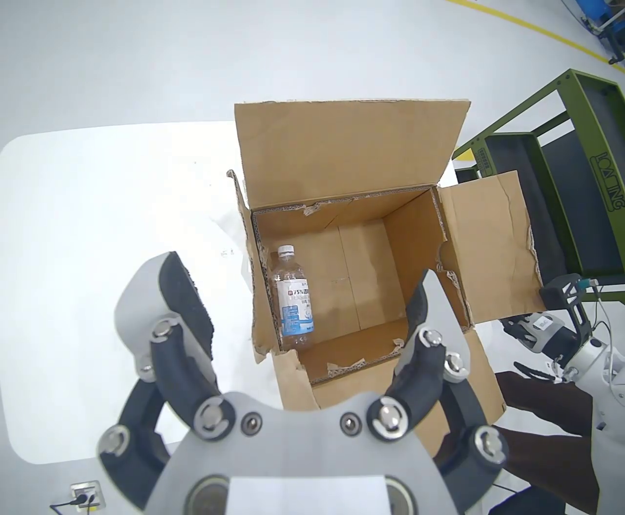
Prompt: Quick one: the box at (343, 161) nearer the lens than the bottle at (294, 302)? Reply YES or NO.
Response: YES.

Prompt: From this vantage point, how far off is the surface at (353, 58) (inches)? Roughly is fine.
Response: 54 inches from the camera.

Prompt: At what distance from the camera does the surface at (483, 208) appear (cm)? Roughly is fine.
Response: About 36 centimetres from the camera.

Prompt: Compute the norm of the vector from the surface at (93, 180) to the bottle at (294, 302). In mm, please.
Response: They're about 434 millimetres apart.

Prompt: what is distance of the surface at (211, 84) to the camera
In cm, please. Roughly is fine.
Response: That's 116 centimetres.

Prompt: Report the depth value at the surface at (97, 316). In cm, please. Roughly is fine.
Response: Estimated at 38 centimetres.

